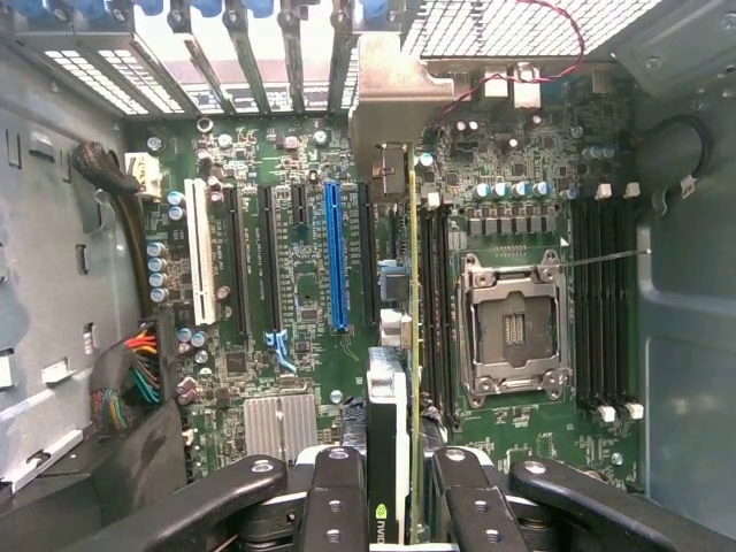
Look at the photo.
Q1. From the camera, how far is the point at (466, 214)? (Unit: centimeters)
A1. 29.6 centimeters

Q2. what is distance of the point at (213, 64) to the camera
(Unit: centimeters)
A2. 20.4 centimeters

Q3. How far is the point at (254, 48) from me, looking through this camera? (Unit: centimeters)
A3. 19.0 centimeters

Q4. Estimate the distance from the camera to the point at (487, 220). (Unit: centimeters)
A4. 29.4 centimeters

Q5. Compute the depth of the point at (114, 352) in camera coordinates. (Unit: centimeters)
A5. 22.3 centimeters

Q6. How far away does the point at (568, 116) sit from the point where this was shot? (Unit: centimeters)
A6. 30.0 centimeters

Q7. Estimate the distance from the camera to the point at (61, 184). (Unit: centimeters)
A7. 20.3 centimeters

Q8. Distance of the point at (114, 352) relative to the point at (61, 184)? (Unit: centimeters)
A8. 8.3 centimeters

